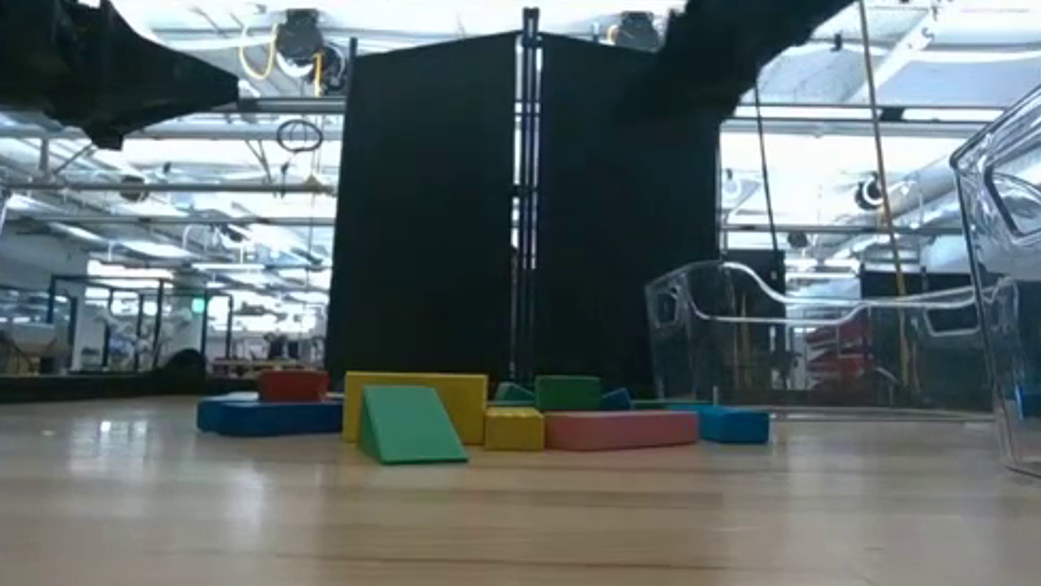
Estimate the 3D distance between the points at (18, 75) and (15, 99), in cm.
1.8
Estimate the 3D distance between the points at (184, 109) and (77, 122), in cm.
8.0
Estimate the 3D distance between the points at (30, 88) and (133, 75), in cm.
5.0
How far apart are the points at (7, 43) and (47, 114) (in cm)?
10.5
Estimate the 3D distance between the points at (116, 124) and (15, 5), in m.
0.114
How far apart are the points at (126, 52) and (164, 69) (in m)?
0.021
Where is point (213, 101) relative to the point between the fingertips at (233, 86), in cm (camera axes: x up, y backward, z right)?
-0.9, -0.2, -1.3
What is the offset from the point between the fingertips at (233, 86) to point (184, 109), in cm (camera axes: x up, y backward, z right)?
-1.5, 0.2, -3.0
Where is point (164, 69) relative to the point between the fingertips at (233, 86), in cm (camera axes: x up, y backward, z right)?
0.0, 3.3, -2.5
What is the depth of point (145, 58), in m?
0.408
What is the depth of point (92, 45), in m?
0.378
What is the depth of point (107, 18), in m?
0.388
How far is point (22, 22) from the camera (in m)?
0.325
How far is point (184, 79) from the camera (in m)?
0.417
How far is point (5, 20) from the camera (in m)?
0.323
